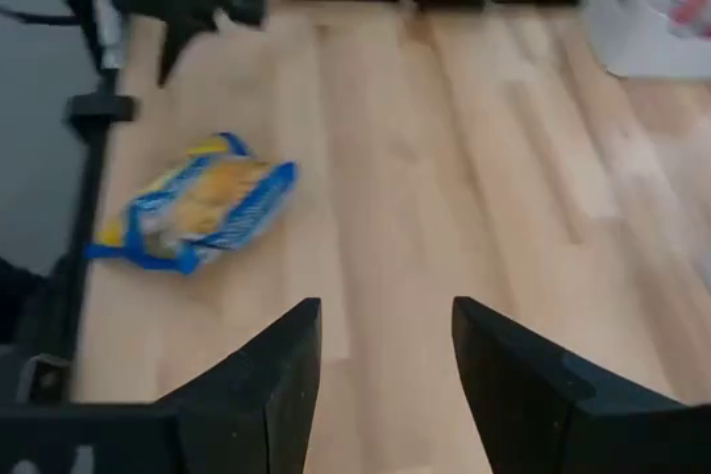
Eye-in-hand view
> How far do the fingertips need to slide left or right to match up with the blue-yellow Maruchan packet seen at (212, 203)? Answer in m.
left: 0.120
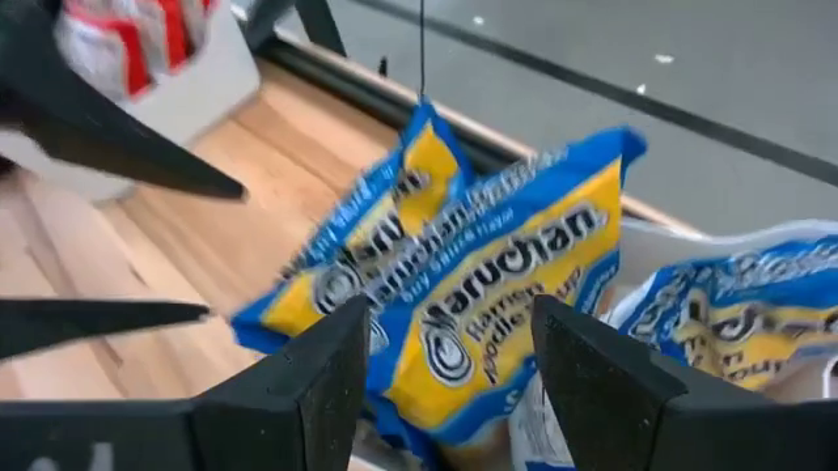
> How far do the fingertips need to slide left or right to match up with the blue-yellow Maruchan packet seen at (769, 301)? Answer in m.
right: 0.130
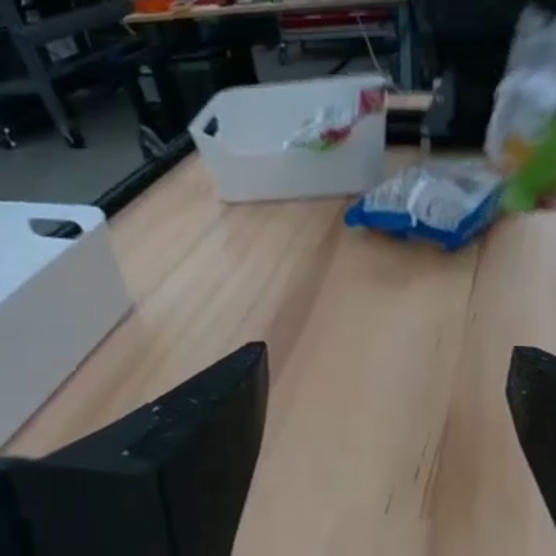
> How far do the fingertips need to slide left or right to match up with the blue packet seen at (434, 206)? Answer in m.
right: 0.056
